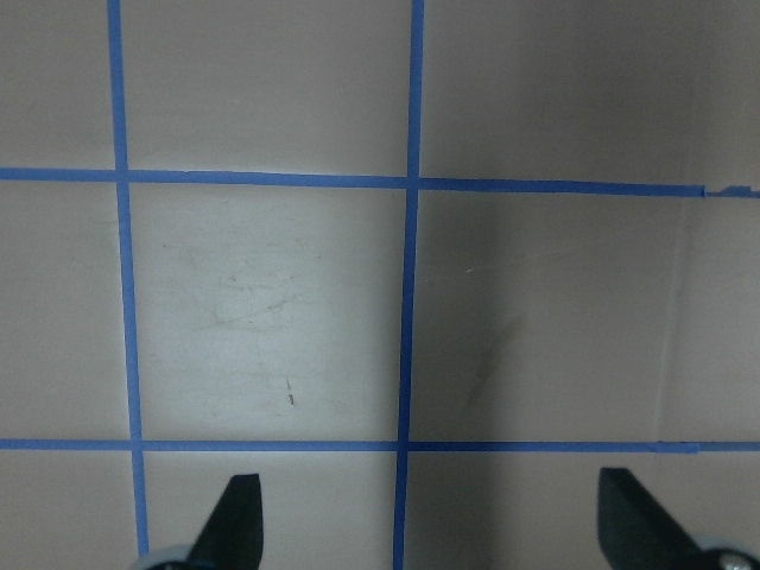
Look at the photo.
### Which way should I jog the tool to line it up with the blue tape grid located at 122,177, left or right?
From what I can see, left.

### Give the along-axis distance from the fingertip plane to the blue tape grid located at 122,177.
That'd be 0.311 m.

